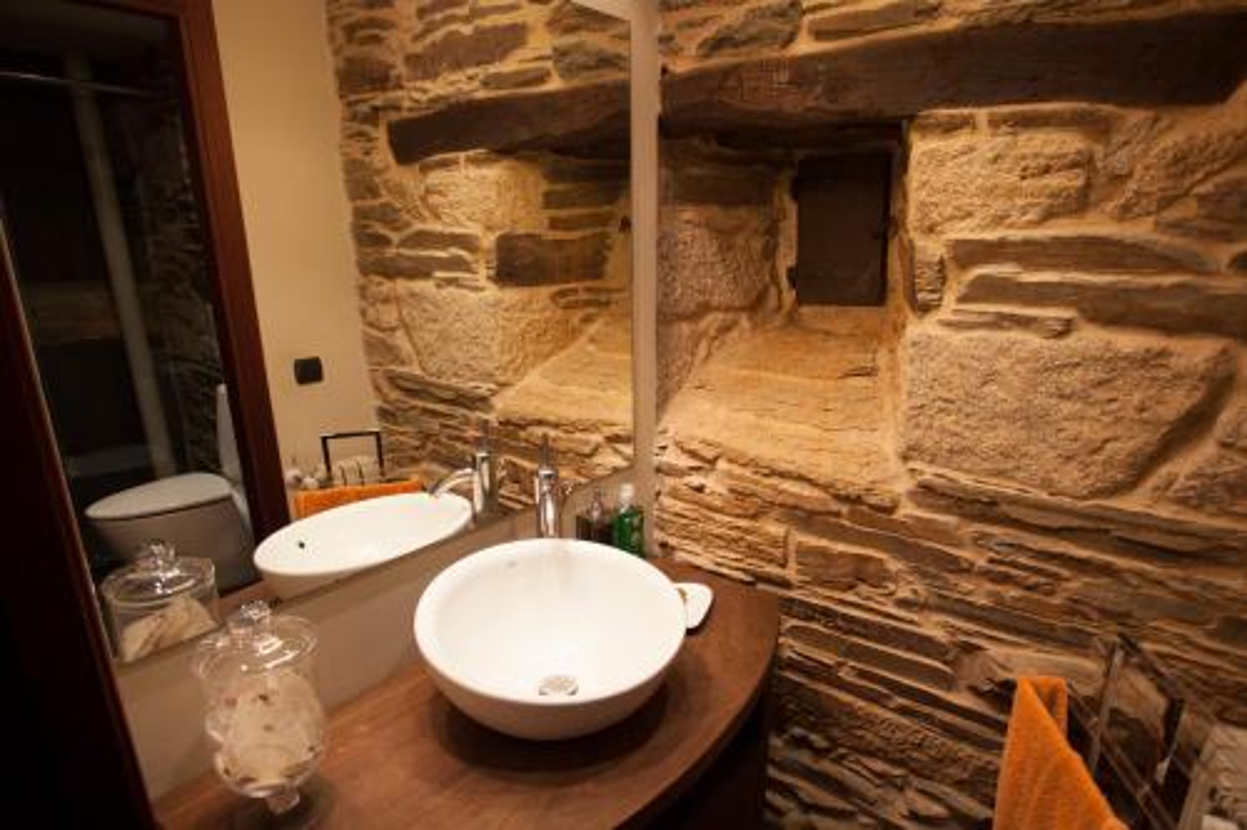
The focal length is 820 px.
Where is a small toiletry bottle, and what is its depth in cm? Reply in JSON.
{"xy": [629, 522], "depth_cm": 147.9}
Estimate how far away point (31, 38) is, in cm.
84.1
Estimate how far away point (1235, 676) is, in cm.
106.9
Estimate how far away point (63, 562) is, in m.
0.597
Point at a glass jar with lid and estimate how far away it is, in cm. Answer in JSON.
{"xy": [263, 704], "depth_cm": 90.0}
